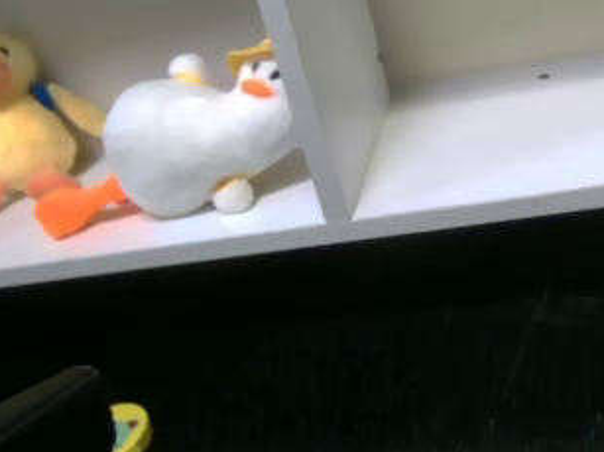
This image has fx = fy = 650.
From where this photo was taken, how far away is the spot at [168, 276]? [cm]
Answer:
50.0
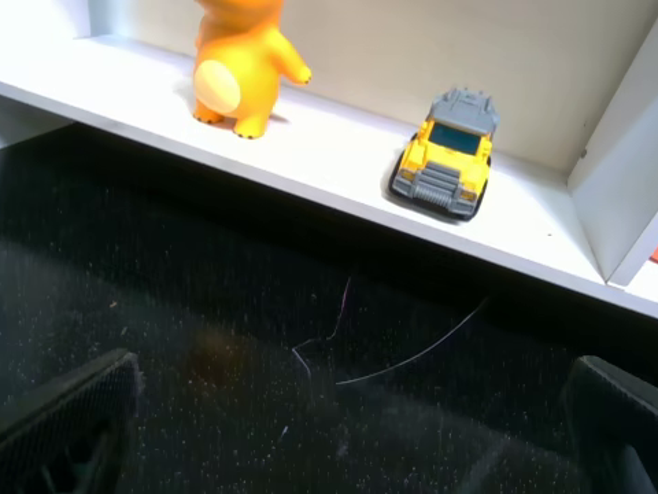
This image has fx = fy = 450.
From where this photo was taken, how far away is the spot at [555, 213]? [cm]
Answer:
35.1
